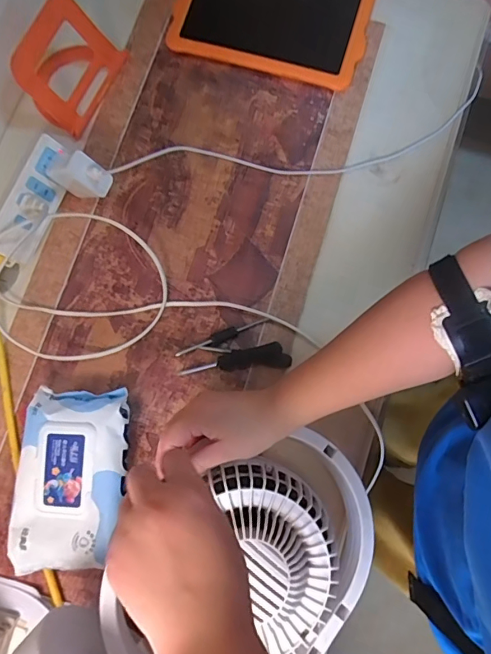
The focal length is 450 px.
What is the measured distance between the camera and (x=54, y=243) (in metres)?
0.604

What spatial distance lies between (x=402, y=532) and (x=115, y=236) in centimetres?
53.7

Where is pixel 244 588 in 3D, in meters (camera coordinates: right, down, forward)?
(-0.001, 0.155, 0.261)

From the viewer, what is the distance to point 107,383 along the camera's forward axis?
555 mm

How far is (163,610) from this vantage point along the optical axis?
24.3 cm

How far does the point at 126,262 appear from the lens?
1.932ft

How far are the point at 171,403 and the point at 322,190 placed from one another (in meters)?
0.336

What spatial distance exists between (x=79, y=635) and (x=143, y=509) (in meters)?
0.222

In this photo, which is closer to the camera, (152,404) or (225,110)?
(152,404)

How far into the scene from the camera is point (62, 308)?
0.579 metres

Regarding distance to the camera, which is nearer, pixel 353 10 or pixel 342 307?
pixel 342 307

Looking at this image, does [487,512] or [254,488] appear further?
[254,488]

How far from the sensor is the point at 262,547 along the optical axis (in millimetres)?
369

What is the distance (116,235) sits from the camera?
23.47 inches

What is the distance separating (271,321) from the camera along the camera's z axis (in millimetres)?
554

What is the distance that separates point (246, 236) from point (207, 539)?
0.410 metres

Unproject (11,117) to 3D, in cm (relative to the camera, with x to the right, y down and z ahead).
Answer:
(-32.0, -28.6, 64.4)

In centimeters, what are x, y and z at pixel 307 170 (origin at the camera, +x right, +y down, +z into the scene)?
(8.4, -20.9, 59.9)

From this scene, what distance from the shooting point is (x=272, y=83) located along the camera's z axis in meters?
0.638

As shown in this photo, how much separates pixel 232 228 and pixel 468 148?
1.371 m

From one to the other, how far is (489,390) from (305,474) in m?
0.302

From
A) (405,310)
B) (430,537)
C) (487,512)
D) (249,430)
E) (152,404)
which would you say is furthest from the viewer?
(152,404)

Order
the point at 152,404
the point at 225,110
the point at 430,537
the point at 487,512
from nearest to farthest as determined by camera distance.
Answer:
the point at 487,512
the point at 430,537
the point at 152,404
the point at 225,110
